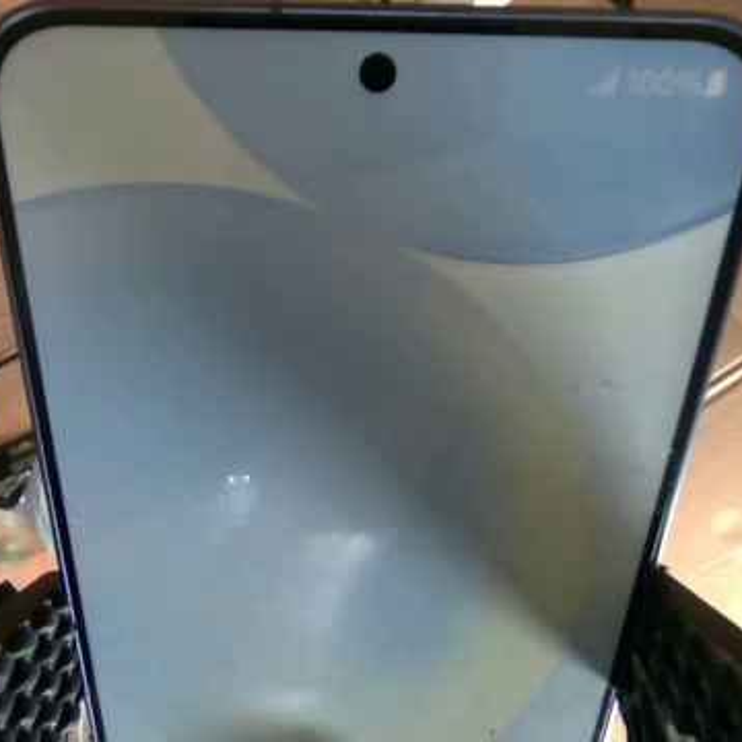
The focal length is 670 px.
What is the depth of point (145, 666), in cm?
9.0
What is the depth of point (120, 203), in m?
0.065
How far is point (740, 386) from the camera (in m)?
0.800
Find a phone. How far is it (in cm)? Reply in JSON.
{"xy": [376, 217], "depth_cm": 6.5}
